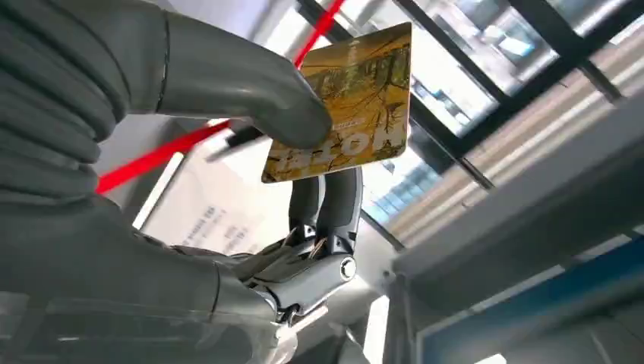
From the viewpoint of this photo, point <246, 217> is 3374 mm away.
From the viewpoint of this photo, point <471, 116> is 3360 mm away.
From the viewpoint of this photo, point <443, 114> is 3440 mm away.
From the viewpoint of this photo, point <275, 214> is 3297 mm away.
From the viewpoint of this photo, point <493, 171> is 3497 mm away.
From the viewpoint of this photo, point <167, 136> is 3176 mm away.
